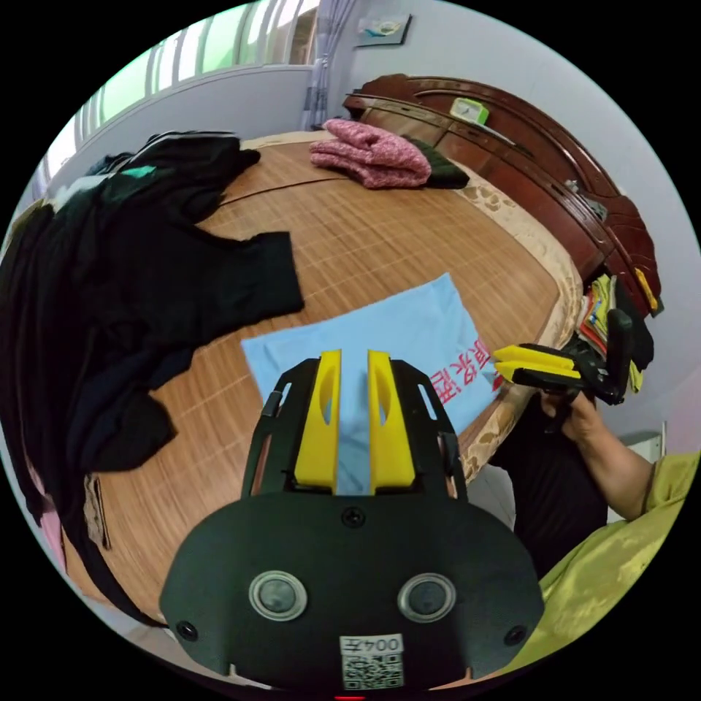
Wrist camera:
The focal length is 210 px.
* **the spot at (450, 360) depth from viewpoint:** 12.9 in.
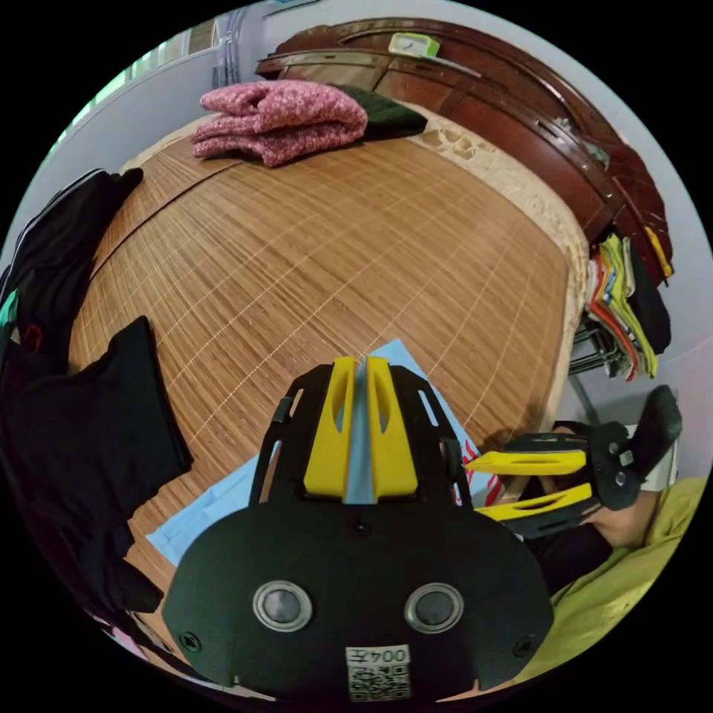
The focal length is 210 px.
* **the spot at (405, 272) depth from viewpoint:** 11.4 in.
